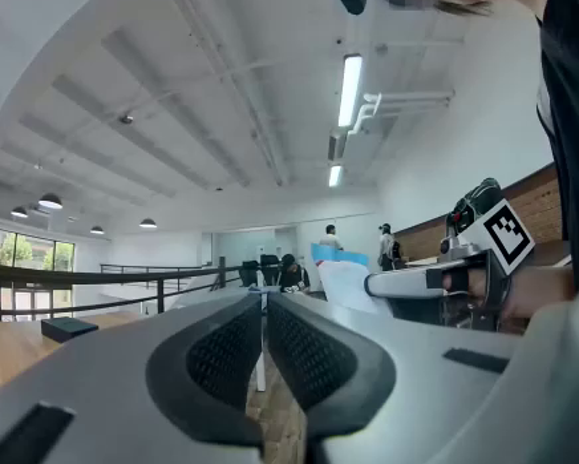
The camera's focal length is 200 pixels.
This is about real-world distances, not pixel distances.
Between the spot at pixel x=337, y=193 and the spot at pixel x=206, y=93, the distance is 5.00 m.
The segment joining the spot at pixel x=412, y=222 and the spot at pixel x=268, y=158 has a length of 3.76 m.
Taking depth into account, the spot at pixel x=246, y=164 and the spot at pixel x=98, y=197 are 5.60 m apart.
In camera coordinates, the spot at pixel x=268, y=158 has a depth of 4.56 m.
